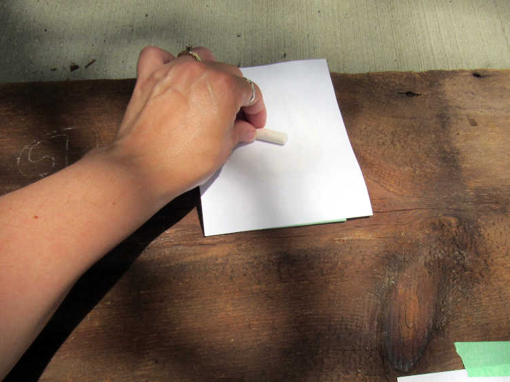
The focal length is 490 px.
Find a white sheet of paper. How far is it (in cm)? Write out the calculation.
Position in the image: (291, 165)
Endpoints: (255, 229), (326, 63)
Apparent size = √((326 − 255)² + (229 − 63)²) = 181 px
Physical size ≈ 15.3 cm
Depth = focal length × physical size / apparent size = 490 × 15.3 / 181 = 41.4 cm
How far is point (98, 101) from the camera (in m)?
0.428
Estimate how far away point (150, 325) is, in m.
0.349
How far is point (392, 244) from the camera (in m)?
0.389
